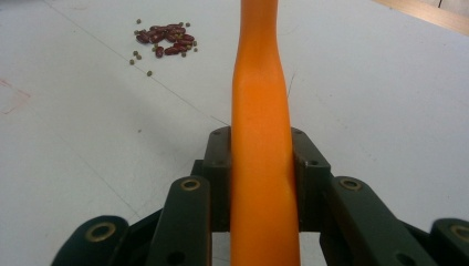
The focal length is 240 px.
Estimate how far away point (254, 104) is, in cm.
9.6
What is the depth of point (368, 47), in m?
0.277
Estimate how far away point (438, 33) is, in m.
0.298
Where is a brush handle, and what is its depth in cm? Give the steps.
Location: (260, 137)
Edge pixels: (231, 132), (291, 132)
Apparent size = 291 - 231 = 60 px
Physical size ~ 2.3 cm
Distance from the camera = focal length * physical size / apparent size = 240 * 2.3 / 60 = 9.2 cm
